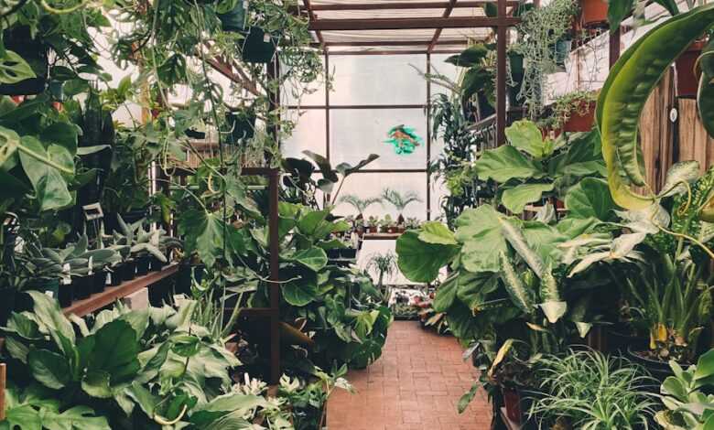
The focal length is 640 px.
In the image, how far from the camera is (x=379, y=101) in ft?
26.9

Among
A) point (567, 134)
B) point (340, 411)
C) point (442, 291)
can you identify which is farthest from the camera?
point (340, 411)

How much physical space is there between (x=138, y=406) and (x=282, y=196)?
330cm

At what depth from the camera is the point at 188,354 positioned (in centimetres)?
204

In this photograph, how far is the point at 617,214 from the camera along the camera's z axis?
2582 millimetres

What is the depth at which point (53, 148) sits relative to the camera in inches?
58.3

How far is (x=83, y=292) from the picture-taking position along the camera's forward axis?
222 centimetres

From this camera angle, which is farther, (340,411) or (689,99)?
(340,411)

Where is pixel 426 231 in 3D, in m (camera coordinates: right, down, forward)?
(0.33, 0.08, 3.00)

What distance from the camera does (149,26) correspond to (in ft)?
7.29

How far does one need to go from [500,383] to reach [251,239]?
1.65 metres

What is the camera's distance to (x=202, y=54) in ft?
7.07

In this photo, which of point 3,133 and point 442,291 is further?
point 442,291

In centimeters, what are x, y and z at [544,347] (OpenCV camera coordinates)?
(75, 53, 254)

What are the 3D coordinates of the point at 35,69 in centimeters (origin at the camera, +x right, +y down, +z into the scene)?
(-88, -40, 174)

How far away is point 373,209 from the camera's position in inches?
320

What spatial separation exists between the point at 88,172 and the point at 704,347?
2.22 meters

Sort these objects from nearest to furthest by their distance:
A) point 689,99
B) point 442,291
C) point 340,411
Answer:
point 689,99, point 442,291, point 340,411

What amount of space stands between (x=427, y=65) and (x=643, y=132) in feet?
18.3

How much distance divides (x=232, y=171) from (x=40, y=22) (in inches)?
54.3

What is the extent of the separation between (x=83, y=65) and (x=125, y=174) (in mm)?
757

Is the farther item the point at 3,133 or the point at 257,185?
the point at 257,185

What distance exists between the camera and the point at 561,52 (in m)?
4.10
